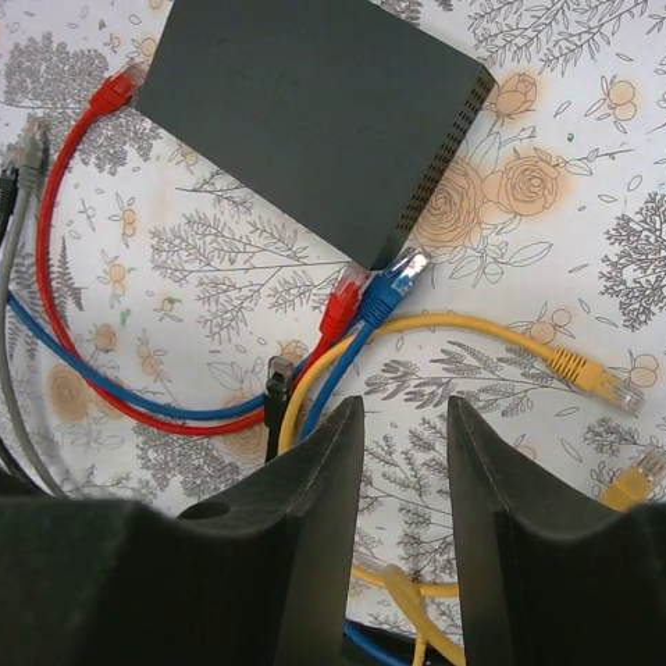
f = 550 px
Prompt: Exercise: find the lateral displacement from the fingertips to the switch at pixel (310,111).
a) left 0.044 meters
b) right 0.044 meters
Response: a

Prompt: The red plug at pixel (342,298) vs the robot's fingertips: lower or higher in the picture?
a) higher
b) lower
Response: a

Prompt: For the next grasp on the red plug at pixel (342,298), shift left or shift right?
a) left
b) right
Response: a

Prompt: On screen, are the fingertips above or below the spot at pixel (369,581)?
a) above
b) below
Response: a

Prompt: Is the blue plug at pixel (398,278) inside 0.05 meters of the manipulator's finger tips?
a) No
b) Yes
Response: a

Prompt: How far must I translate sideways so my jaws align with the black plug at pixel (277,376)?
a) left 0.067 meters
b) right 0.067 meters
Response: a

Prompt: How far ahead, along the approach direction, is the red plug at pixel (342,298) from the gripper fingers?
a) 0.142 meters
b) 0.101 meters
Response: b

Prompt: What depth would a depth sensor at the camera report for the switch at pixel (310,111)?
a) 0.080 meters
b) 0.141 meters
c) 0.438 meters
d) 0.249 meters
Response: d

